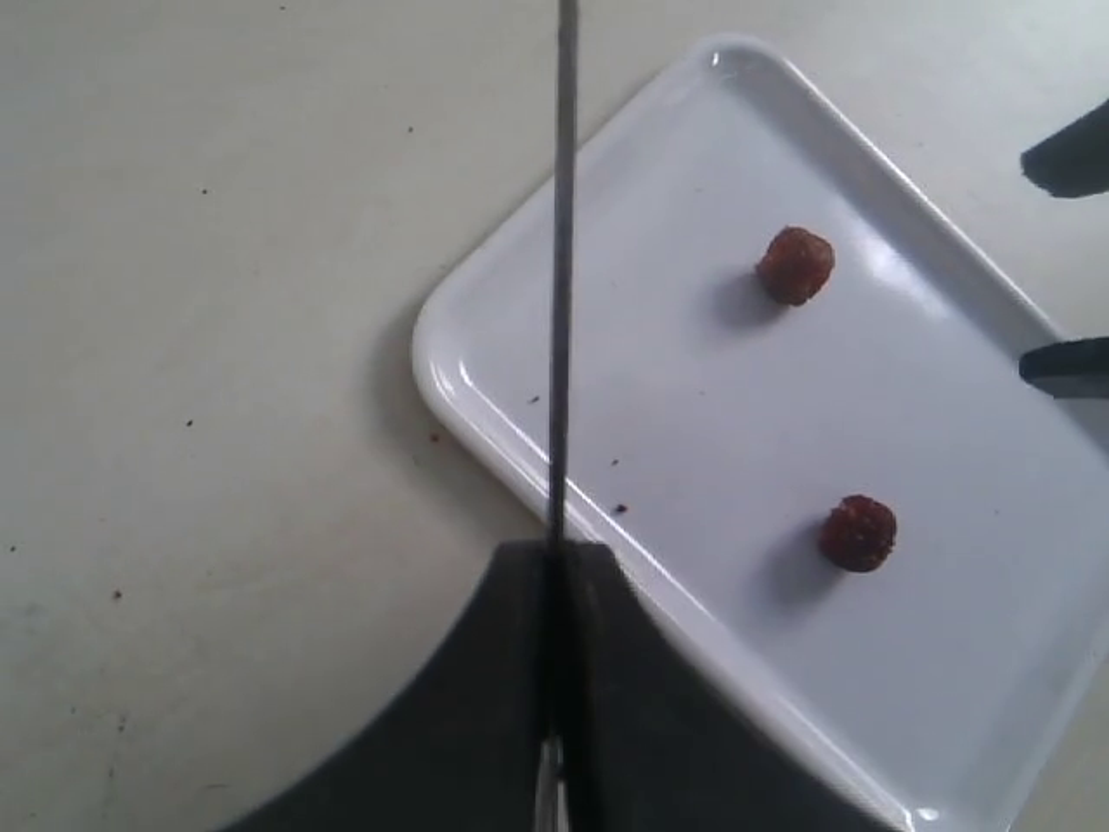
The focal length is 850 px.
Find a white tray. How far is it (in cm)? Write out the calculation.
Location: (922, 680)
Edge pixels: (579, 198), (1077, 697)
Size in pixels = √((1077 − 579)² + (697 − 198)²) = 705 px
True size ≈ 25.6 cm
Depth = focal length × true size / size in pixels = 850 × 25.6 / 705 = 30.9 cm
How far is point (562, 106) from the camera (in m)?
0.309
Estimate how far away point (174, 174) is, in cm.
27.3
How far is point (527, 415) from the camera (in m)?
0.284
